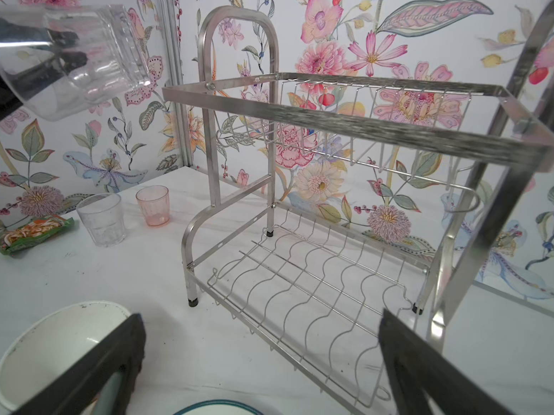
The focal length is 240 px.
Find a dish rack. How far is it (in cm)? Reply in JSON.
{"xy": [312, 280], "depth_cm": 46.1}
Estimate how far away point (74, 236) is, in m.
0.562
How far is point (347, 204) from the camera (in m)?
0.621
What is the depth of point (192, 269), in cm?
38.0
